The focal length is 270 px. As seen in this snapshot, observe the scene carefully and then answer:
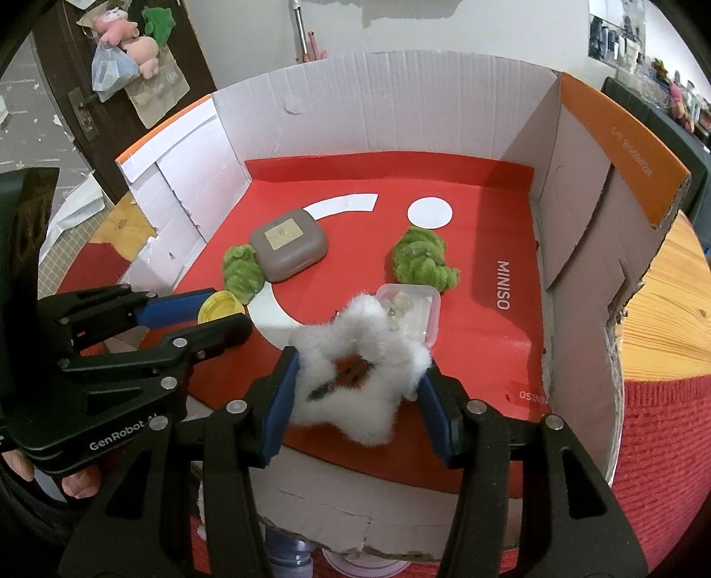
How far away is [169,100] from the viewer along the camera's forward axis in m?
0.84

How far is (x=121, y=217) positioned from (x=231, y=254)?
0.39 meters

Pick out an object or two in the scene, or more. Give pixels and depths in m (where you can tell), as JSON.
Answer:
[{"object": "white fluff", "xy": [355, 374], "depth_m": 0.114}, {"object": "clear tub", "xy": [418, 311]}]

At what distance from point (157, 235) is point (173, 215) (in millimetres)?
23

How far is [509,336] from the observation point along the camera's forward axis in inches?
4.82

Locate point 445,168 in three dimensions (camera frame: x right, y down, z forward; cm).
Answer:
(6.9, -8.7, 18.6)

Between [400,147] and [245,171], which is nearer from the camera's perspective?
[400,147]

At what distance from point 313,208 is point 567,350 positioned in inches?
7.77

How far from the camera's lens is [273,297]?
166mm

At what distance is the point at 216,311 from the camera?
0.16 metres

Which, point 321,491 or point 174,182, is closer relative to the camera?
point 321,491

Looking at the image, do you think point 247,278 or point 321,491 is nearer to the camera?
point 321,491

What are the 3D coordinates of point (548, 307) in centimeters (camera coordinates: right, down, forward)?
(10.9, 1.3, 12.6)

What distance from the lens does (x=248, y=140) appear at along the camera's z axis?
214mm

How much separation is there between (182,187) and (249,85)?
0.10 meters

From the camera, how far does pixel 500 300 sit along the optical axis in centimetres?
13.6

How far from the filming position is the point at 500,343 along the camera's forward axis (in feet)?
0.40

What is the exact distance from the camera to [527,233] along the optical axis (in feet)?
0.51
